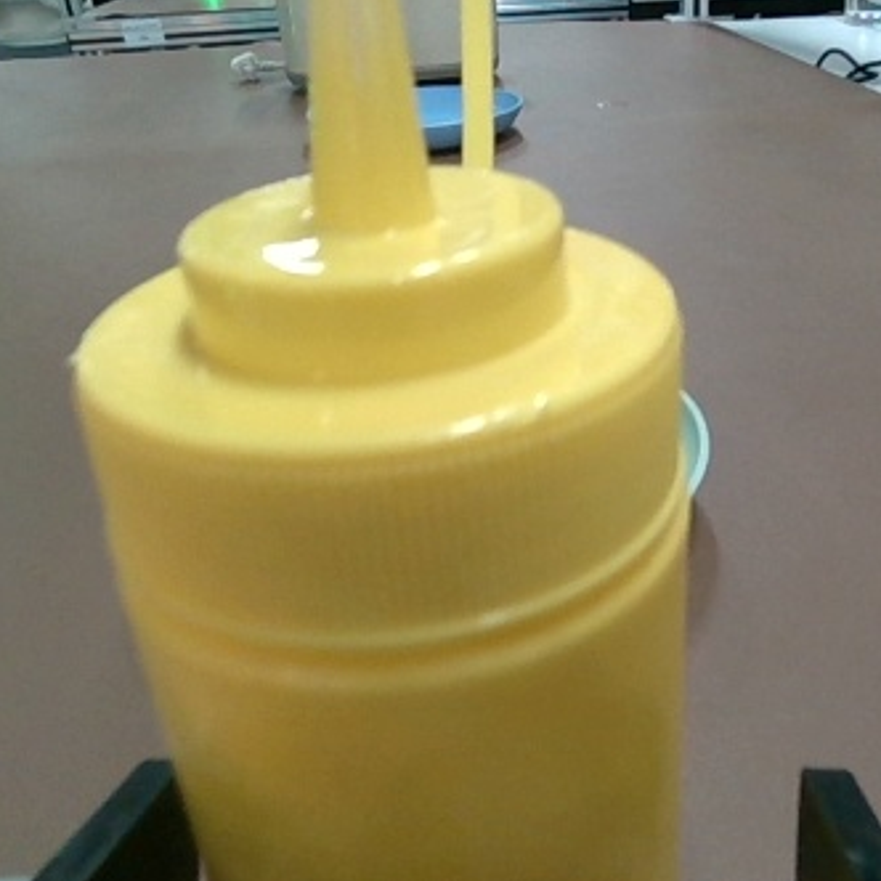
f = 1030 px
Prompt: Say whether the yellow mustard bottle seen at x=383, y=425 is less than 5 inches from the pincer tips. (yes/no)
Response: Yes.

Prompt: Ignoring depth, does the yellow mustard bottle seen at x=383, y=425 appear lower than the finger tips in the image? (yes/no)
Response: No.

